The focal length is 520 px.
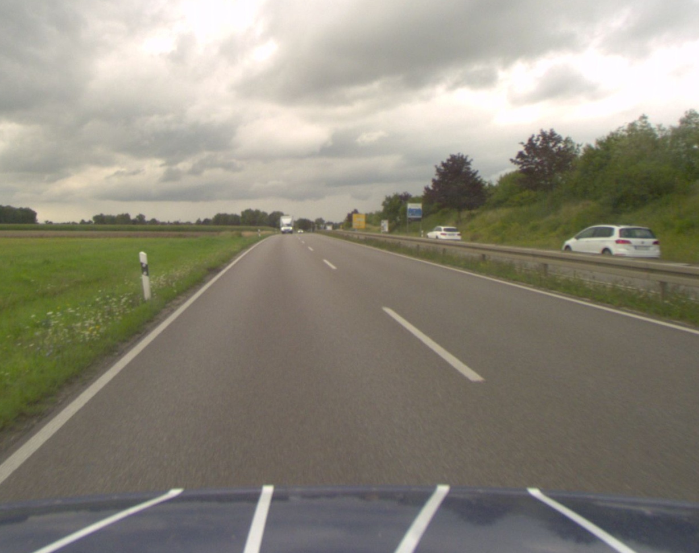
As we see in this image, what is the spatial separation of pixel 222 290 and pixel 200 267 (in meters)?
5.61

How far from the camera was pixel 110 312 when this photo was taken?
827 cm

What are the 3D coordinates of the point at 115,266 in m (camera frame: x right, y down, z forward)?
(-8.35, -0.32, 17.14)

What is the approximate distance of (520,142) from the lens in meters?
50.4

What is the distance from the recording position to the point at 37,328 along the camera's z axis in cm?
813

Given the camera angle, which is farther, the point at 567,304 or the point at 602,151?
the point at 602,151

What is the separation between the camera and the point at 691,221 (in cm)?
3052

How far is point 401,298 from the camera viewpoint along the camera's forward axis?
1127cm

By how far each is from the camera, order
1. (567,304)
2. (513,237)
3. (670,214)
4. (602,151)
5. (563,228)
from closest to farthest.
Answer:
1. (567,304)
2. (670,214)
3. (563,228)
4. (513,237)
5. (602,151)

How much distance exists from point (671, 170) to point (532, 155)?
14415mm

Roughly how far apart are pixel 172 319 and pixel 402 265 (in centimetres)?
1162

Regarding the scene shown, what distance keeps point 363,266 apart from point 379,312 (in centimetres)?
923

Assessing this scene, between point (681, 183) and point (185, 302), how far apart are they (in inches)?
1364

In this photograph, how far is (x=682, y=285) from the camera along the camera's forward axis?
9.09m

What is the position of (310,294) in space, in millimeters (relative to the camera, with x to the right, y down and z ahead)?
(-983, 388, 11644)

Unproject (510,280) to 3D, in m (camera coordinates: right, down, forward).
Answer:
(4.04, 0.04, 14.62)

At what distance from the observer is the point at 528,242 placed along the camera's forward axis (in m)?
43.2

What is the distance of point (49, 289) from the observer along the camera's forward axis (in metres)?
11.9

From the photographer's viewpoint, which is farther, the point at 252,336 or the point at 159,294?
the point at 159,294

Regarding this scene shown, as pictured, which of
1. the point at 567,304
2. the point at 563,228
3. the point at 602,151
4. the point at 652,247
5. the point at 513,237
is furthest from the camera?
the point at 602,151

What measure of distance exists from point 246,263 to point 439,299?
428 inches

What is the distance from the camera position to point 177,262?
2271 cm

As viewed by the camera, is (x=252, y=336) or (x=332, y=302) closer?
(x=252, y=336)
